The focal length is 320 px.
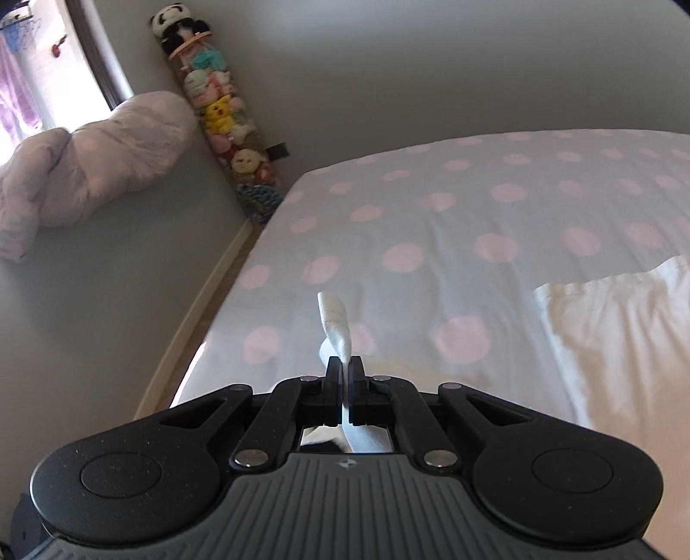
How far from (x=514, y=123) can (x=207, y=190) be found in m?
1.596

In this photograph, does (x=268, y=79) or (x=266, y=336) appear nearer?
(x=266, y=336)

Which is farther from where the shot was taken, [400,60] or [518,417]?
[400,60]

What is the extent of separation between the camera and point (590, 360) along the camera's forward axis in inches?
11.26

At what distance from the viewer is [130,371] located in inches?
38.90

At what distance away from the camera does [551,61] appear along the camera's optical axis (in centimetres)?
103.5

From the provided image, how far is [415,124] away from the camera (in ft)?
4.770

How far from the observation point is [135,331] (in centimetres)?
103.6

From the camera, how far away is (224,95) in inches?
51.26

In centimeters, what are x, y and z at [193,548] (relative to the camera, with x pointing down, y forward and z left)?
(4.0, 3.5, 2.4)

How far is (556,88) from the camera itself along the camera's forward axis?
3.681ft

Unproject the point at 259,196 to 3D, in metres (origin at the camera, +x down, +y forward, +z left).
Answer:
(-0.516, 1.664, 0.464)

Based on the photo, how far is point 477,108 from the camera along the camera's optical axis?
4.334ft

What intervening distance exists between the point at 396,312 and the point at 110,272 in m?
1.052

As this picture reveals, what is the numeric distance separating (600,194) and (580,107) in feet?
4.078

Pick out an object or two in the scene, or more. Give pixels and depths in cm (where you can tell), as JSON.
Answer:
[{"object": "white shirt", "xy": [334, 321]}, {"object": "bed", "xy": [475, 207], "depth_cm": 55.2}]

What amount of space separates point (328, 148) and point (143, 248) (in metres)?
1.071

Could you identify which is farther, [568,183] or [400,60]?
[400,60]
